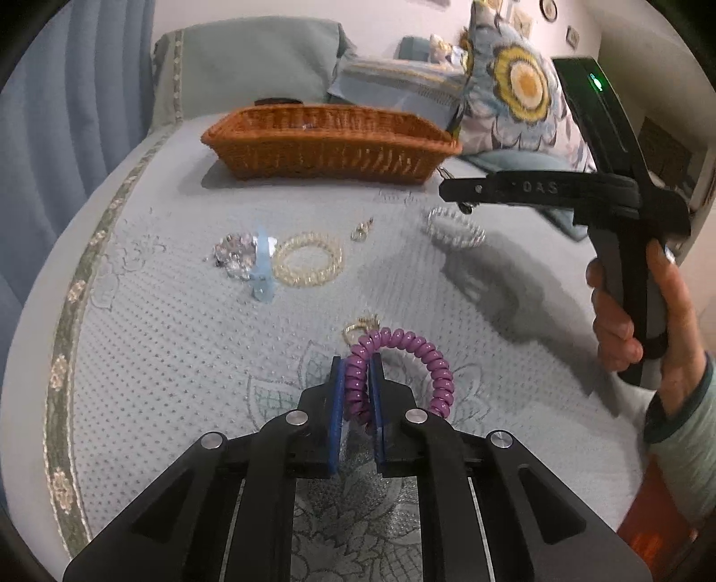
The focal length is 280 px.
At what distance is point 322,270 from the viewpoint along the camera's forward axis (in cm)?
18.6

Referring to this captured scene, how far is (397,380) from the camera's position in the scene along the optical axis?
0.449ft

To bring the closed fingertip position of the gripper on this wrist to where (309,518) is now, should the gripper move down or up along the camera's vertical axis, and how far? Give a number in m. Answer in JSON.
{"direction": "down", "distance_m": 0.059}

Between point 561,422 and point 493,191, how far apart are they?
15.0cm

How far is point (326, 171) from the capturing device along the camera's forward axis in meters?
0.280

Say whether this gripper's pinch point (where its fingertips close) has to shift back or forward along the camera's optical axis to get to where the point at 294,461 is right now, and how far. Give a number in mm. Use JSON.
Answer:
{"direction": "back", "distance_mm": 68}

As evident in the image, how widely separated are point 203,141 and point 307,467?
29.3 cm

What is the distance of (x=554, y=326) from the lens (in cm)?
17.8

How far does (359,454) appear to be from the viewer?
110mm

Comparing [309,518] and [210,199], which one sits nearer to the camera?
[309,518]

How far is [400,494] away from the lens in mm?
98

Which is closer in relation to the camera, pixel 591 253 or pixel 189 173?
pixel 189 173

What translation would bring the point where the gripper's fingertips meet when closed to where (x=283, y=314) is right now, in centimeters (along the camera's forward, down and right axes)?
(2.6, -2.4, -4.3)

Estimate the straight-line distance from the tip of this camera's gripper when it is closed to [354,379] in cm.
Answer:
1.6

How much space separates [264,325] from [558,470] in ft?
0.636

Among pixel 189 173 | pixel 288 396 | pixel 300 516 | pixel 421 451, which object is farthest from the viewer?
pixel 189 173

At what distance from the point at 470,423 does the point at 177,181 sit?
39.1 centimetres

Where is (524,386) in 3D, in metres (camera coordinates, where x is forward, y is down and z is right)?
(0.140, 0.055, 0.102)

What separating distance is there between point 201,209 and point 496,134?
0.528 metres

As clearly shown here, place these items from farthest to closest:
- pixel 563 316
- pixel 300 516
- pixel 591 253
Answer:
1. pixel 591 253
2. pixel 563 316
3. pixel 300 516

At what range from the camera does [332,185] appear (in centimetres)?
27.8

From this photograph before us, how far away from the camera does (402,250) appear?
21.3 cm

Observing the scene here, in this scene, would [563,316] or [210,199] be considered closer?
[563,316]

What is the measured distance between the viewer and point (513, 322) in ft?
0.576

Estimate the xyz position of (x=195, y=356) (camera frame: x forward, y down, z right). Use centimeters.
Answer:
(13.0, 3.3, -8.9)

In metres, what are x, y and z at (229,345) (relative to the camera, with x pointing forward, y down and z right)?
(0.137, 0.027, -0.070)

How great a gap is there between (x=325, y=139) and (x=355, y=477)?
26.3 centimetres
